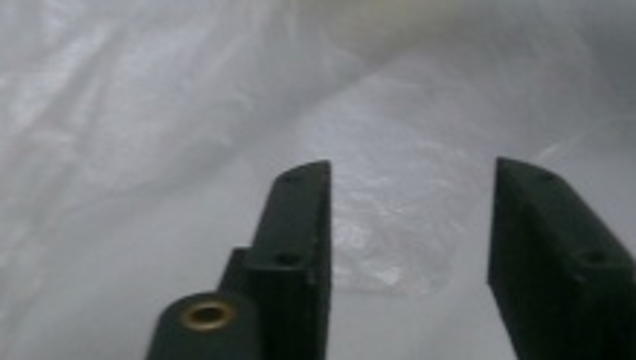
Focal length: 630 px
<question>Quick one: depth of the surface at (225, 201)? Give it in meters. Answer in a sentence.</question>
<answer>The camera sees the surface at (225, 201) at a depth of 0.193 m.</answer>
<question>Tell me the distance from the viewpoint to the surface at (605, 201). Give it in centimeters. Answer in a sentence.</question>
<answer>Relative to the camera, the surface at (605, 201) sits at a depth of 20.0 cm.</answer>
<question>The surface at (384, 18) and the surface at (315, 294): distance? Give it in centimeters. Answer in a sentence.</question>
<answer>The segment joining the surface at (384, 18) and the surface at (315, 294) has a length of 20.2 cm.</answer>
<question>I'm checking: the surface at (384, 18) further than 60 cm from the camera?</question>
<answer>No.</answer>
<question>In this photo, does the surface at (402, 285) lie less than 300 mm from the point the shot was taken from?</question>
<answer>Yes.</answer>
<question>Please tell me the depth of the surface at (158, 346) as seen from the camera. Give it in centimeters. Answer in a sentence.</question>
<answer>The surface at (158, 346) appears at a camera distance of 6.5 cm.</answer>
